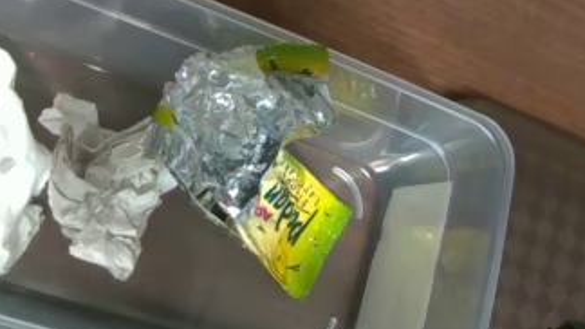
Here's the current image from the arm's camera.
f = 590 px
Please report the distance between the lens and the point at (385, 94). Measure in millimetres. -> Looks like 241 mm.
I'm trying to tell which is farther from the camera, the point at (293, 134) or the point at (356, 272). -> Probably the point at (356, 272).
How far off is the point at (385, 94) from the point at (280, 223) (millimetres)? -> I get 87 mm.
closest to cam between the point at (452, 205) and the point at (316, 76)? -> The point at (316, 76) is closer.
